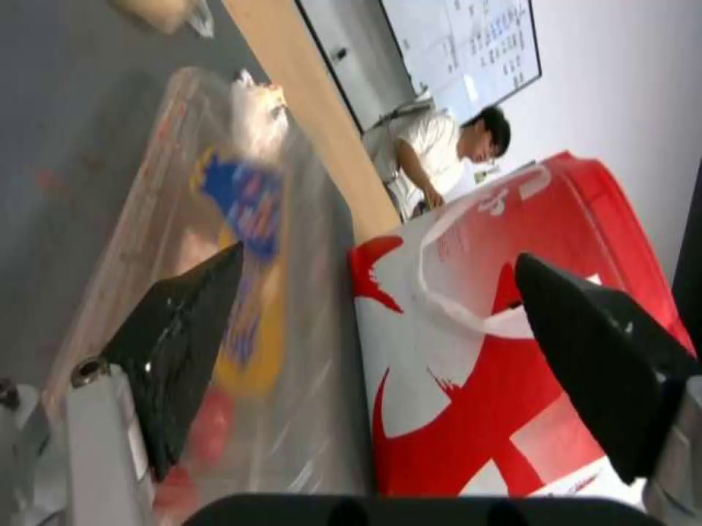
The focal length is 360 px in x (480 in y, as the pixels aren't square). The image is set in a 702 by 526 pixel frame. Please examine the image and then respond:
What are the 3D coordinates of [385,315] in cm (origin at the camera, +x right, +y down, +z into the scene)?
(4.0, 4.3, 39.7)

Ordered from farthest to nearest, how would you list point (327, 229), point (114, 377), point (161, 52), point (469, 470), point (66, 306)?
point (327, 229)
point (469, 470)
point (161, 52)
point (66, 306)
point (114, 377)

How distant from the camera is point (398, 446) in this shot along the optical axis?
342 mm

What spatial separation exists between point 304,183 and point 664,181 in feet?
13.448

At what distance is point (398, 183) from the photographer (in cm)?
208.7

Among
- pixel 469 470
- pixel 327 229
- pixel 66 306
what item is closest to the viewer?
pixel 66 306

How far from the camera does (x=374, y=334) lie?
0.404 meters

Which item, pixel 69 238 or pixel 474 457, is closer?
pixel 69 238

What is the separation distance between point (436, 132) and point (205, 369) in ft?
7.391

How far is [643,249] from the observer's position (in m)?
0.263

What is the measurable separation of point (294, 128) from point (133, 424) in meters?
0.413

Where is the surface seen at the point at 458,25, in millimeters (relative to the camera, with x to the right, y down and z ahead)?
(850, -1402, 2758)

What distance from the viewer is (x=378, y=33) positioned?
3005mm

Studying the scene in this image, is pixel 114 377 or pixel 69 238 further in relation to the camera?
pixel 69 238

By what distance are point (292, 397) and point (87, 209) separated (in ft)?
0.560

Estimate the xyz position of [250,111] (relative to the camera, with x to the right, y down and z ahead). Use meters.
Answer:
(-0.088, -0.101, 0.313)

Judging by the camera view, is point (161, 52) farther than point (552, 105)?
No

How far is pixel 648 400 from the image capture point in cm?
7.4

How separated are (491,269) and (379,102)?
3.293 meters

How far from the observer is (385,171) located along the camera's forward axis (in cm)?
214.6

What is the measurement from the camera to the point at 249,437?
231 millimetres

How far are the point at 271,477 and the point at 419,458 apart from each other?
0.149 meters

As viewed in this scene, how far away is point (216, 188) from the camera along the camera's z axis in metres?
0.275
